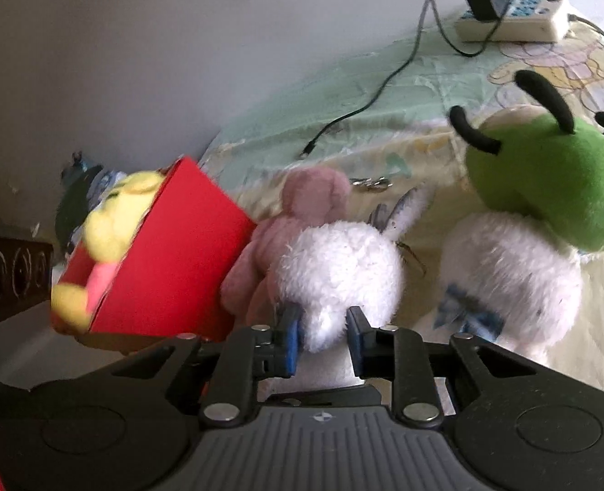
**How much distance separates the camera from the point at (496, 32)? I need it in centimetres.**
31.3 centimetres

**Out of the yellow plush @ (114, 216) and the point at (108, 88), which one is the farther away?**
the point at (108, 88)

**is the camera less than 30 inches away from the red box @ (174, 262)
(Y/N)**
Y

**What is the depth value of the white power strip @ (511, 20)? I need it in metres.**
0.285 metres

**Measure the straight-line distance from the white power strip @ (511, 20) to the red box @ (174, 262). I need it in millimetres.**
463 millimetres

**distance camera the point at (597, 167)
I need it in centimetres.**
9.8 centimetres

